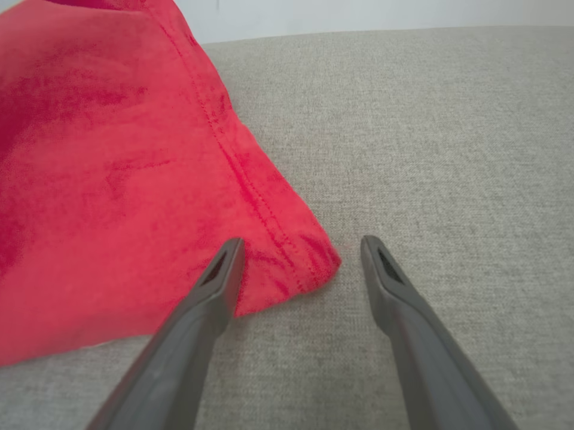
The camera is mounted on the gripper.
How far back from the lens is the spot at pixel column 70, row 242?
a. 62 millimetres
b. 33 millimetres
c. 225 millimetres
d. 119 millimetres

d.

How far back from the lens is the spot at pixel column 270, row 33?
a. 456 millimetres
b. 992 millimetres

a.

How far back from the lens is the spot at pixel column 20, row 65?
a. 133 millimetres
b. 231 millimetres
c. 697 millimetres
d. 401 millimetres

a.

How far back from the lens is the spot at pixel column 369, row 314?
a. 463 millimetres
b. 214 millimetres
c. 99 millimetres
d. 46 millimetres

c.

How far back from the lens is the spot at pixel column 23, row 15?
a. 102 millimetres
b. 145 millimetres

b.

